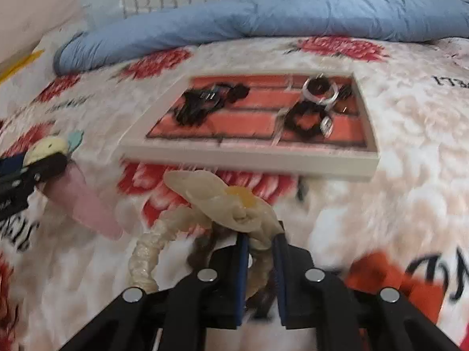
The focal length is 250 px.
Input: Hey, how wide's the black scrunchie @ (301, 108)? No need to be exact.
Output: 5 centimeters
Input: Which one is closer to the lens, the floral fleece blanket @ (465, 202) or the jewelry tray, in this image?
Output: the floral fleece blanket
Input: Give me the direct distance from the jewelry tray @ (244, 135) to the floral fleece blanket @ (465, 202). No need to be exact.
Output: 29 centimeters
